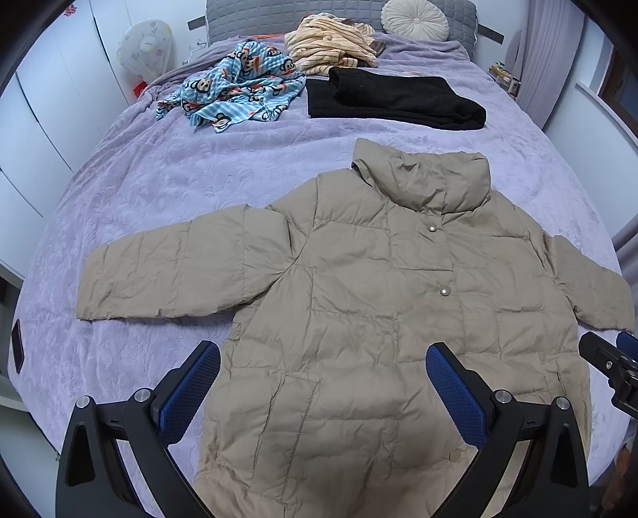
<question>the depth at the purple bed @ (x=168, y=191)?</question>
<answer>411 millimetres</answer>
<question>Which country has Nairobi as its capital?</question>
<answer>Kenya.</answer>
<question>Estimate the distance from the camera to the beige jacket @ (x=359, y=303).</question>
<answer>287 millimetres</answer>
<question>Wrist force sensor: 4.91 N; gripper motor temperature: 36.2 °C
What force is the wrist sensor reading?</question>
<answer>The wrist force sensor reads 4.91 N.</answer>
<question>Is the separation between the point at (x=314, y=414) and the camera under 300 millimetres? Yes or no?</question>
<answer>yes</answer>
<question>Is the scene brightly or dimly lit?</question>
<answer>Brightly lit.</answer>
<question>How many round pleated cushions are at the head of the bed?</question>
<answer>There is one round pleated cushion.</answer>
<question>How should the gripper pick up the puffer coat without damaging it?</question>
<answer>Pinch the fabric gently and lift slowly.</answer>
